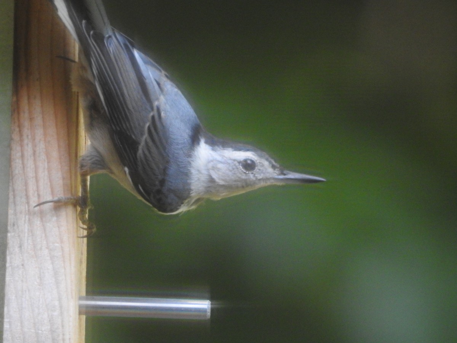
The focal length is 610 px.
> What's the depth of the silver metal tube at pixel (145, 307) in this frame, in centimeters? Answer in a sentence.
From where the picture was taken, the silver metal tube at pixel (145, 307) is about 21.1cm away.
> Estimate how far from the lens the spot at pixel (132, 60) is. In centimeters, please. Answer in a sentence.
Relative to the camera, the spot at pixel (132, 60) sits at a depth of 19.5cm.
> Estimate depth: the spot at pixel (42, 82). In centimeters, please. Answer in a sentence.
Seen from the camera, the spot at pixel (42, 82) lies at a depth of 19.4cm.
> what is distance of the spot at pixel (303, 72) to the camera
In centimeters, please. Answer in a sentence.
The camera sees the spot at pixel (303, 72) at a depth of 22.4cm.
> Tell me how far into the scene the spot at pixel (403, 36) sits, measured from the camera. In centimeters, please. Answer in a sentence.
The distance from the camera to the spot at pixel (403, 36) is 21.5cm.
